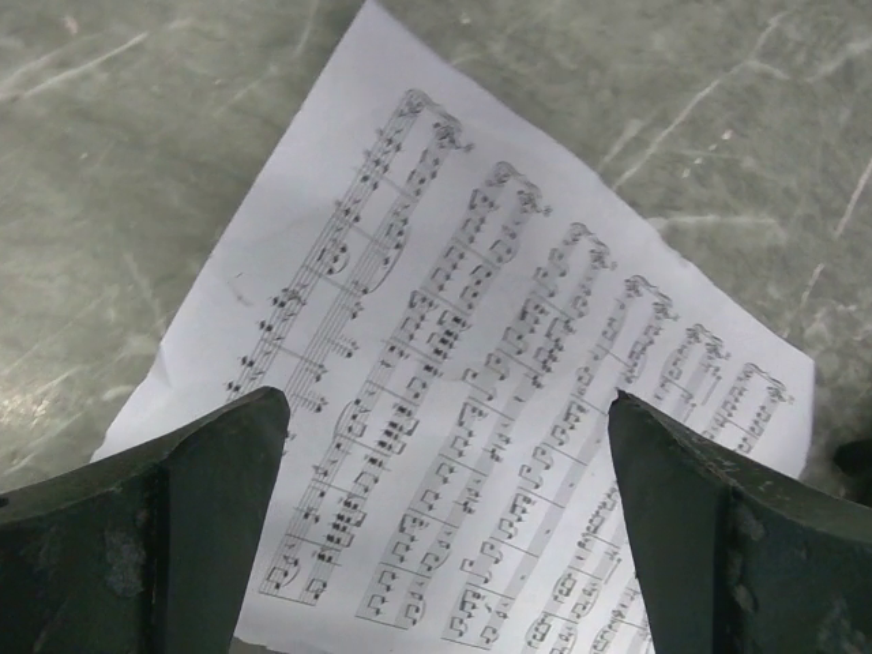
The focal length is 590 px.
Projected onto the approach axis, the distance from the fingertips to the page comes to 0.070 meters.
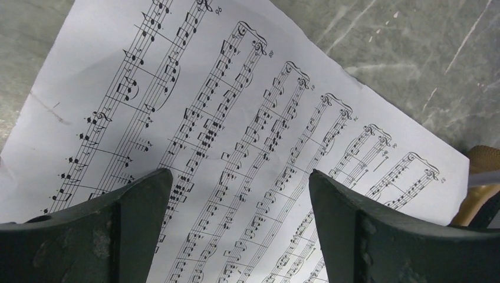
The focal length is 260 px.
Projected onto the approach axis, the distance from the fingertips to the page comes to 0.033 meters.
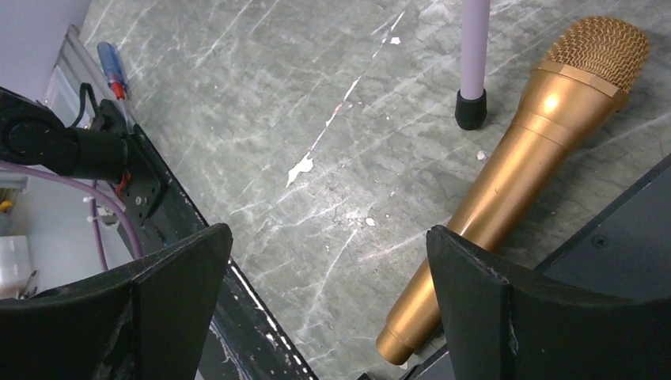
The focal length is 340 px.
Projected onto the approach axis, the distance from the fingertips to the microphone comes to 0.066 meters.
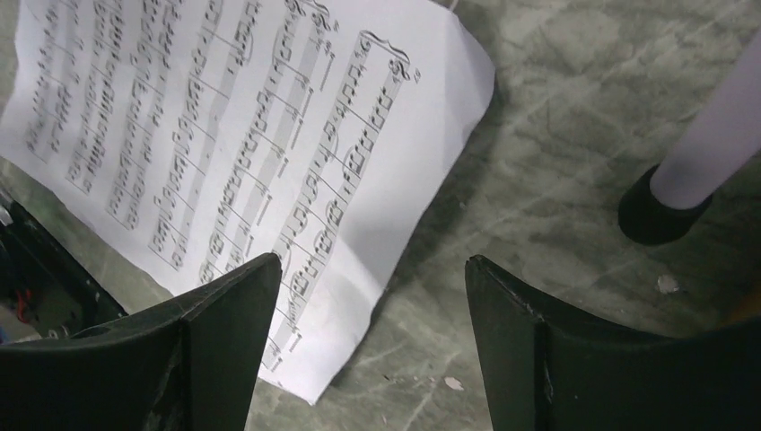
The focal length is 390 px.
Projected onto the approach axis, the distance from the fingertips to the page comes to 0.076 meters.
